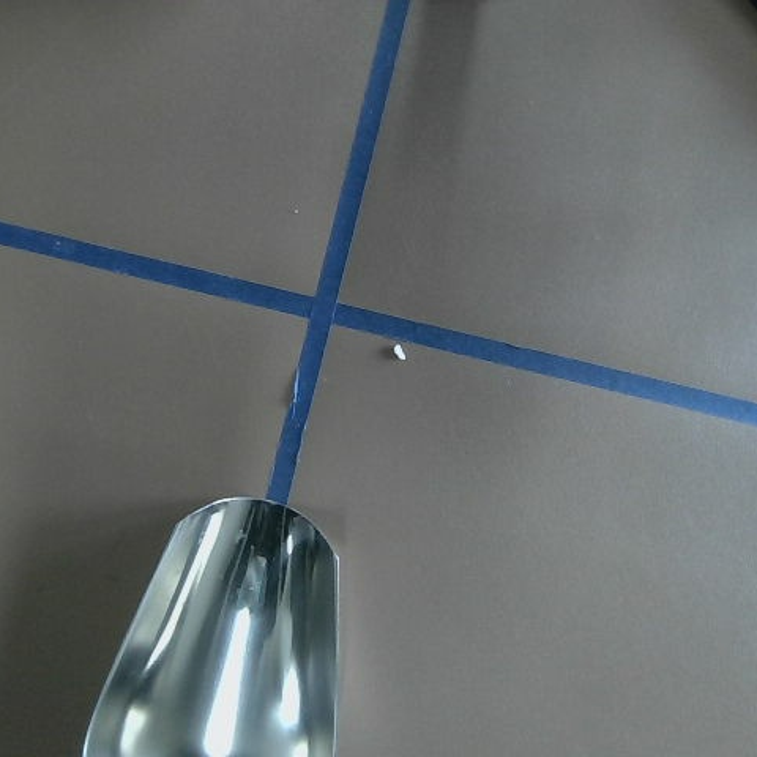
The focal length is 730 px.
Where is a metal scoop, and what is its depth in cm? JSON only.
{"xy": [224, 663], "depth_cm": 30.1}
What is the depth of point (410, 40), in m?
0.337
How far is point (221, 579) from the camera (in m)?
0.308
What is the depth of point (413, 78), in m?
0.336
